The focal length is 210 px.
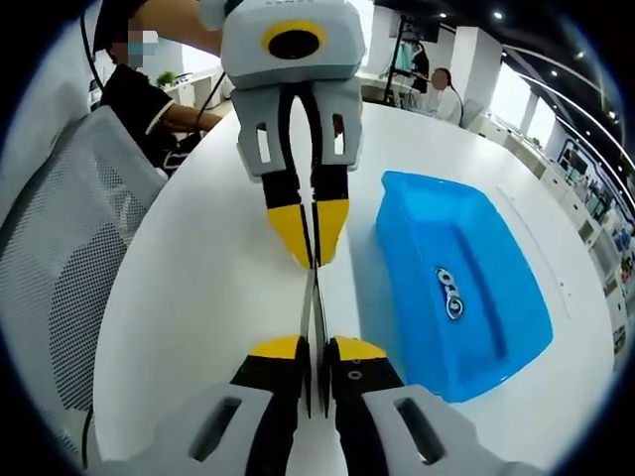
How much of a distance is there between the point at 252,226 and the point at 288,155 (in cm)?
8.3

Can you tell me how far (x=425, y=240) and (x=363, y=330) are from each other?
10.9 centimetres

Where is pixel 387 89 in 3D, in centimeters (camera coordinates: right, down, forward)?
(60.5, -136.4, 143.5)

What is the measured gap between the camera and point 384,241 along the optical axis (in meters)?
0.172

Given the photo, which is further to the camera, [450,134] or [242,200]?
[450,134]

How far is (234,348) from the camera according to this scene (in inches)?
4.50

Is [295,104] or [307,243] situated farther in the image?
[295,104]

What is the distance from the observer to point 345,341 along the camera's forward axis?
0.101 metres

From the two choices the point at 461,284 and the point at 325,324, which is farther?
the point at 461,284

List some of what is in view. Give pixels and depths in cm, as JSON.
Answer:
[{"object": "tweezers", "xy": [312, 297], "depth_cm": 14.4}, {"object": "container", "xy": [496, 297], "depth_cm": 13.9}]

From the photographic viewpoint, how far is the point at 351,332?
0.129 m

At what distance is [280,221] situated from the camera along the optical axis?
12.8 cm

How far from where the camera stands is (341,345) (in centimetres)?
9.6

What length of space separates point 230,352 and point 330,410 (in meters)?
0.072

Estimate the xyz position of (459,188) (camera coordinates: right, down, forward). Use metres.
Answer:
(0.140, -0.054, 0.171)

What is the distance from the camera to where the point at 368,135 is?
350 mm

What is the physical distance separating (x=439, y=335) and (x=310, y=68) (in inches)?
6.17

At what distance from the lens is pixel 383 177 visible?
0.159 m
